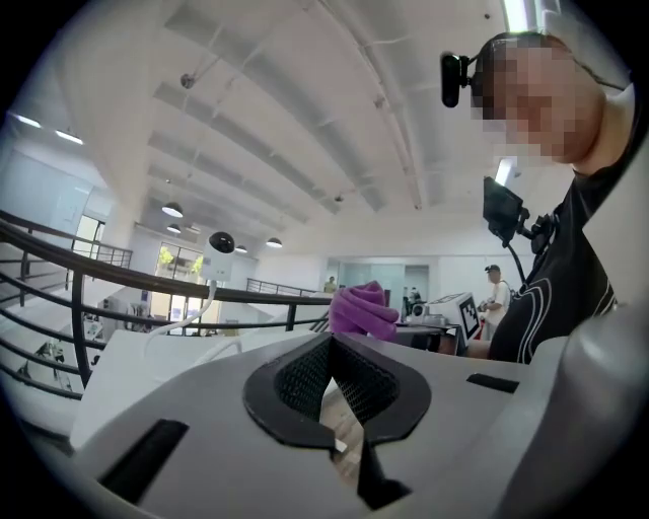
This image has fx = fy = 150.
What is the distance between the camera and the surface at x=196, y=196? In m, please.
4.013 m

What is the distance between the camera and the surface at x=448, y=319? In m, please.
0.181 m

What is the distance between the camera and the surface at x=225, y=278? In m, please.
0.322 m

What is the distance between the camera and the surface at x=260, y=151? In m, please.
2.902 m

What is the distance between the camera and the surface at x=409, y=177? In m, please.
2.738 m

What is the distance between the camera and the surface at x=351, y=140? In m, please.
2.468 m

